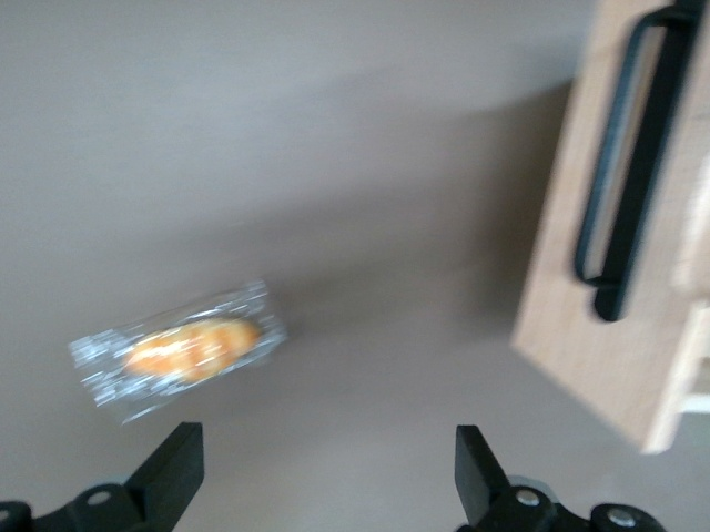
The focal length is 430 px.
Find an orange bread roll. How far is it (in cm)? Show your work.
Position in the image: (193, 351)
Endpoints: (127, 369), (258, 335)
Size in pixels = √((258 - 127)² + (369 - 335)²) = 135 px
True size ≈ 14.6 cm
Distance from the camera = focal length × true size / size in pixels = 430 × 14.6 / 135 = 46.5 cm
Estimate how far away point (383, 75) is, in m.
0.463
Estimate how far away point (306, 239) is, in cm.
48.9
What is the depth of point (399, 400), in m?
0.568
